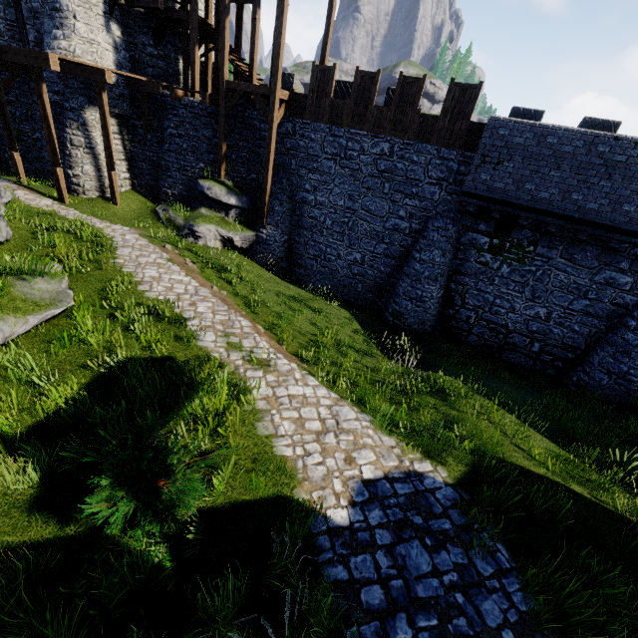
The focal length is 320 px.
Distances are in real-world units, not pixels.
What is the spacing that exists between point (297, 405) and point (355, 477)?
6.10 ft

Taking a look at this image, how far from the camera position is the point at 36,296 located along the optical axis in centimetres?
717

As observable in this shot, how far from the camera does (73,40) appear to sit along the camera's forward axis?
49.5 feet

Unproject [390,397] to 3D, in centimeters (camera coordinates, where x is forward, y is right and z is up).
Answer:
(815, 182, -200)

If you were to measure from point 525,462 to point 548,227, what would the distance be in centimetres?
936

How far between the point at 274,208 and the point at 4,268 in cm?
1149

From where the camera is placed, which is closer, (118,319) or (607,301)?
(118,319)

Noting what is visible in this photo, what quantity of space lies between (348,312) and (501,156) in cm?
855

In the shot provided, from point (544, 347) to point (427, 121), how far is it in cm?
1068

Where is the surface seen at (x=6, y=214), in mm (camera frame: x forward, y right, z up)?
(11000, -10777, 3592)

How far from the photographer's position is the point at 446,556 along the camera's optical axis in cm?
457

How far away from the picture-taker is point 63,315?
762 centimetres

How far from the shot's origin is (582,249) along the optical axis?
471 inches

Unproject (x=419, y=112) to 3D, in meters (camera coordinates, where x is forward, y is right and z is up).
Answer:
(12.71, 3.99, 8.24)

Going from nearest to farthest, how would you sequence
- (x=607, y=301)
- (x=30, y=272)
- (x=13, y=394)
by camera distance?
(x=13, y=394) < (x=30, y=272) < (x=607, y=301)

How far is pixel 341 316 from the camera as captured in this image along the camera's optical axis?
14.6 metres

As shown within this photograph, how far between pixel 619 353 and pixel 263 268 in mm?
15365

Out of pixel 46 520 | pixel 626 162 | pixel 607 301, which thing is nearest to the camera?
pixel 46 520

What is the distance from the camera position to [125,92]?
55.8 feet

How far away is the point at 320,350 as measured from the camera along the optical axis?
10.3 metres

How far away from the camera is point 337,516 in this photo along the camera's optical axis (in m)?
4.75

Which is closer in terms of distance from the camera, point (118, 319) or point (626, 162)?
point (118, 319)
